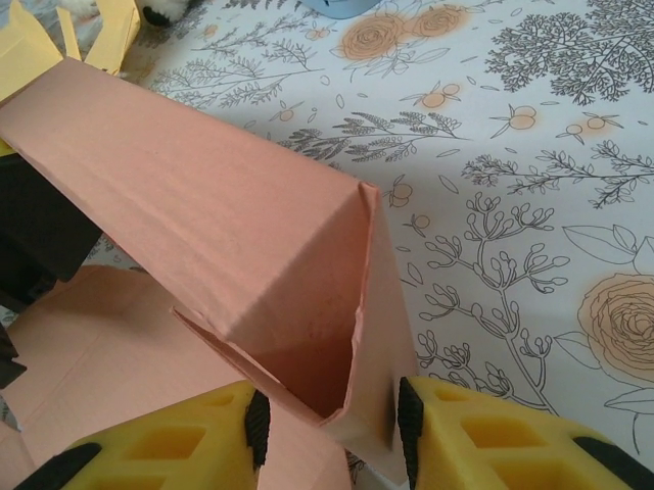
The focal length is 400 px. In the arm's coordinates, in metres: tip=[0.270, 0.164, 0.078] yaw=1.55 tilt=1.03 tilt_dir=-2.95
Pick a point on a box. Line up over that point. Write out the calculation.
Box: pixel (307, 306)
Where the gripper would land: (335, 396)
Gap right in the picture ≈ 0.004 m
Gap up in the picture ≈ 0.011 m
Picture right, in the arm's axes = (cos(yaw), sin(yaw)) = (cos(1.55), sin(1.55)) = (0.021, 1.000)
Picture up, in the arm's axes = (-sin(yaw), cos(yaw)) = (-1.000, 0.021)
Move = gap right · picture right + gap up · picture up = 0.004 · (0.021, 1.000) + 0.011 · (-1.000, 0.021) = (-0.011, 0.004) m
New position = tip + move = (0.270, 0.164) + (-0.011, 0.004) = (0.259, 0.168) m
Length of the move = √((-0.011)² + 0.004²) = 0.012 m
Lined up to begin with (within 0.02 m)? 0.012 < 0.02, so yes
